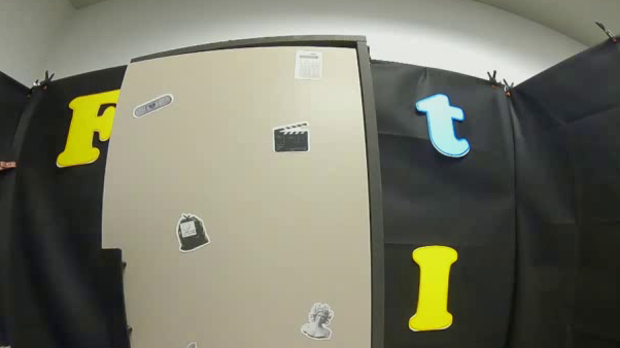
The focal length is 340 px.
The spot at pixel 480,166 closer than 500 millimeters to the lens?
no
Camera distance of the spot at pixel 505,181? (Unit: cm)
113.6 centimeters, roughly.
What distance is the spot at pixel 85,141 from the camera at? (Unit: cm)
83.0 centimeters from the camera.
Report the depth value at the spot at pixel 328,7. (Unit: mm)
Its depth is about 1424 millimeters.
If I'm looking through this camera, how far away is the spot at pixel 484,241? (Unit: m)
1.063 meters from the camera.
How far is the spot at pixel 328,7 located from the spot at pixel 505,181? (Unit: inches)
Somewhere around 46.6 inches.
